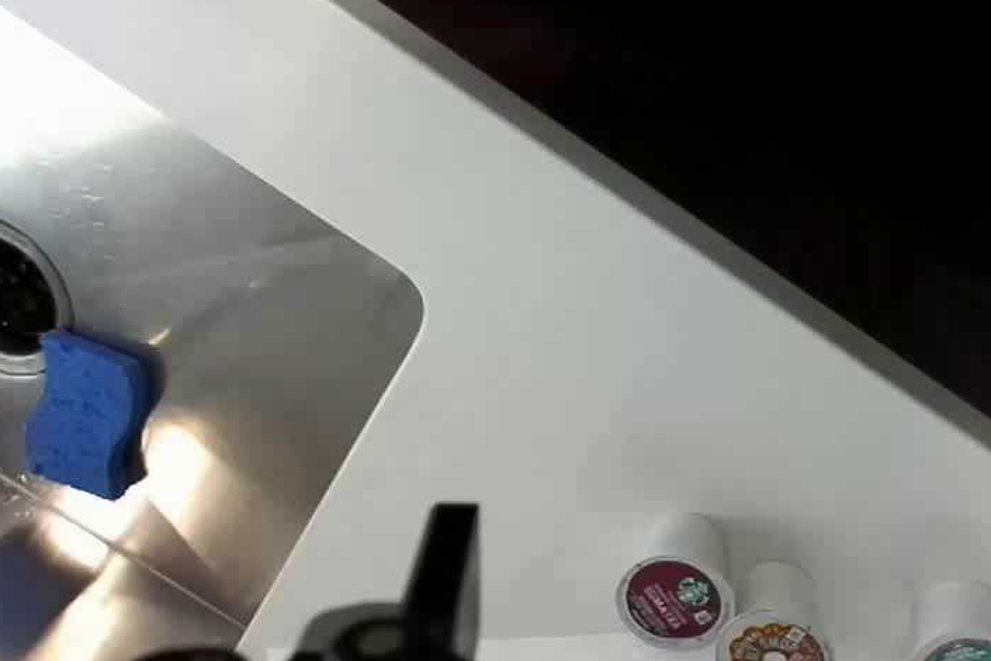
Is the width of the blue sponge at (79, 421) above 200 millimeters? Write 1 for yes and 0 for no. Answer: 0
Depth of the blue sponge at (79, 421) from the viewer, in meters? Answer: 0.719 meters.
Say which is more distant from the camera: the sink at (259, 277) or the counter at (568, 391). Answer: The sink.
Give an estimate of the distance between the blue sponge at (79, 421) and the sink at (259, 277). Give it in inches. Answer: 7.1 inches.
